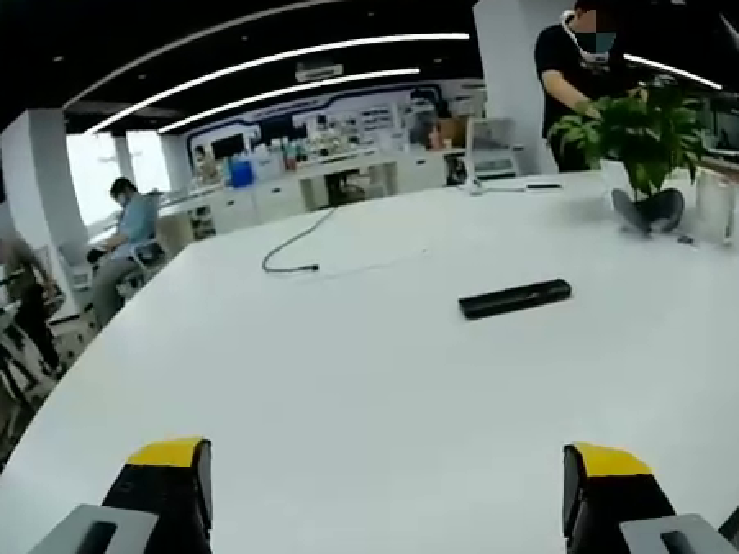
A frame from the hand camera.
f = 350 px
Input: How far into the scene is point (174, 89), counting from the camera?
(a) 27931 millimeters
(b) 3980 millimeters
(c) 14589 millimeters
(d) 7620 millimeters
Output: (b) 3980 millimeters
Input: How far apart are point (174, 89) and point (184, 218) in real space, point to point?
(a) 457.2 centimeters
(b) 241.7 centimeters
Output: (b) 241.7 centimeters
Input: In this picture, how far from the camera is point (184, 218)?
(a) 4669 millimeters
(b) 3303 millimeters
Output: (b) 3303 millimeters
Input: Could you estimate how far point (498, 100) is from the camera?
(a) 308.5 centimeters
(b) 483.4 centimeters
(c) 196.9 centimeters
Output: (a) 308.5 centimeters
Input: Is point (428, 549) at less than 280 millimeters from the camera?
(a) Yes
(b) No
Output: (a) Yes
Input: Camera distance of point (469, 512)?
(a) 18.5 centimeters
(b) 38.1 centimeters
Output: (a) 18.5 centimeters
